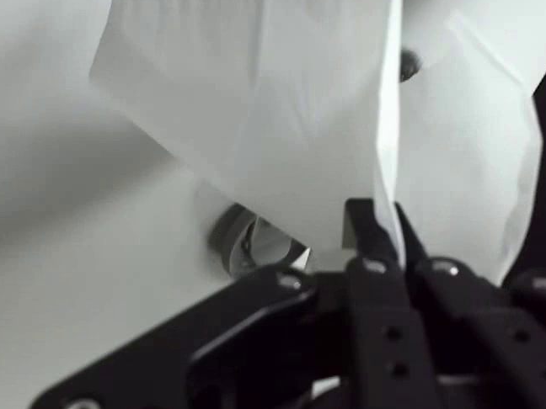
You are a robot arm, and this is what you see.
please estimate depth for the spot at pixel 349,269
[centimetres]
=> Around 12.9 cm.
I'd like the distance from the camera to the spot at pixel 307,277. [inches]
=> About 4.9 in.
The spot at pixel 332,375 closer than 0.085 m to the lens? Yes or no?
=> No.
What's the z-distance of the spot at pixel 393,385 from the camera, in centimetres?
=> It's roughly 8.7 cm from the lens.
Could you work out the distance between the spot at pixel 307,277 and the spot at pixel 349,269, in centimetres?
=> I'd say 1.0 cm.
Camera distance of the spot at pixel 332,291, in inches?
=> The camera is 5.1 in from the spot at pixel 332,291.
